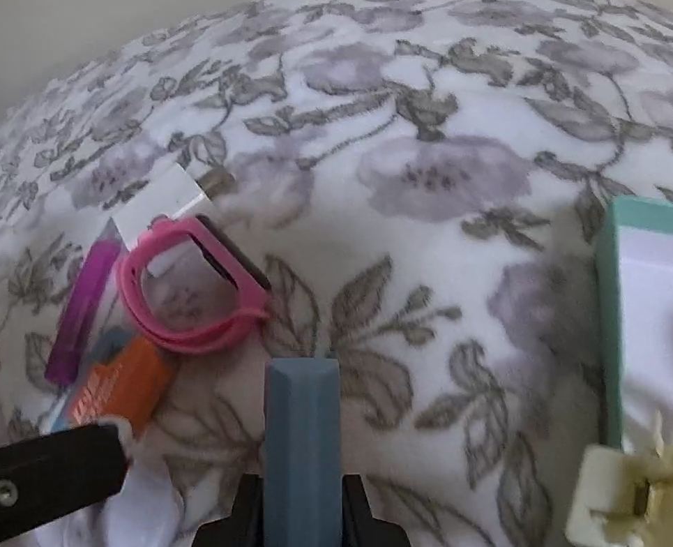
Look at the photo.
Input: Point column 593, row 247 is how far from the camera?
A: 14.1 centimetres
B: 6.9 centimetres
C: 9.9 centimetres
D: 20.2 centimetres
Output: A
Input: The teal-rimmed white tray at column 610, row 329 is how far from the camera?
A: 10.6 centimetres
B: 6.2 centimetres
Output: A
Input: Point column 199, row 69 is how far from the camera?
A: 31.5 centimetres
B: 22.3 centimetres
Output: A
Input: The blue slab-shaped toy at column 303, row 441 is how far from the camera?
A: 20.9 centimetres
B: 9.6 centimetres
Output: B
